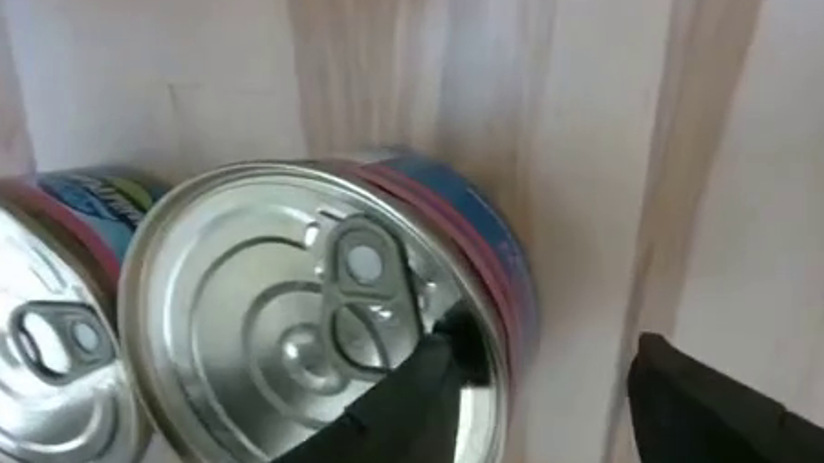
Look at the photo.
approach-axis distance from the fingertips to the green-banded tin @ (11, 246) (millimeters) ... 24
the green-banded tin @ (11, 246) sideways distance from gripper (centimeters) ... left 11.4
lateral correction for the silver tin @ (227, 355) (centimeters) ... left 6.4
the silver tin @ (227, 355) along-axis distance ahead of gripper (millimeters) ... 12
